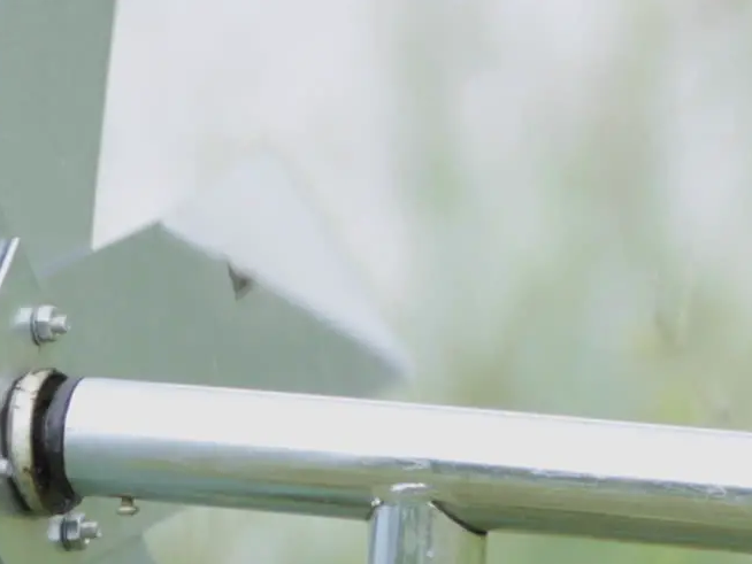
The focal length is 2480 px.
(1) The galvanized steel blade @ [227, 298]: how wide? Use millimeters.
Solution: 58 millimetres.
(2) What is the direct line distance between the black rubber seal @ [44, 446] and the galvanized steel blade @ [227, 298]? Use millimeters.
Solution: 118 millimetres.
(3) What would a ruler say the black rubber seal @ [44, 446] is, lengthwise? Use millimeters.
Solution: 31 millimetres.
